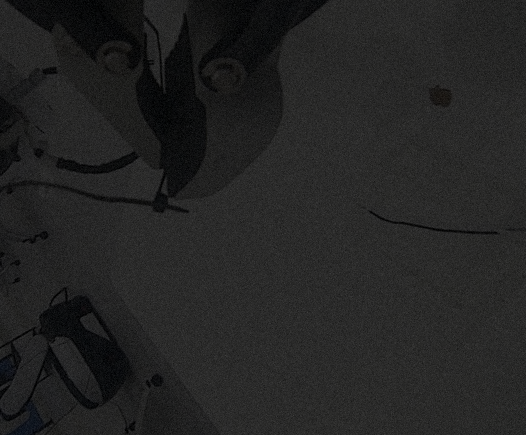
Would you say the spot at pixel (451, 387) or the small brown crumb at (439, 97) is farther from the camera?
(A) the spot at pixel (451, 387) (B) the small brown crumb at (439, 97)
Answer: A
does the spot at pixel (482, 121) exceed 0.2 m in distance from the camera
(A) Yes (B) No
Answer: A
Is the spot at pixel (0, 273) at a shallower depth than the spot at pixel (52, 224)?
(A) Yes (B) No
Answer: B
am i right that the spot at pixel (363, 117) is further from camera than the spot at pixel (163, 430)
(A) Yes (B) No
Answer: B
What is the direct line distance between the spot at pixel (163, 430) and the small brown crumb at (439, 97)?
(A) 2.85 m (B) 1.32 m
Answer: A
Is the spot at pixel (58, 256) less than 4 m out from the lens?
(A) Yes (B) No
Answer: A
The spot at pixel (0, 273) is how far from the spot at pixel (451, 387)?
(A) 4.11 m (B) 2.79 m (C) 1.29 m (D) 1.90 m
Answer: A
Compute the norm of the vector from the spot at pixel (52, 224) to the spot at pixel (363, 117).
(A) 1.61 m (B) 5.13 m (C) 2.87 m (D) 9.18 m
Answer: C
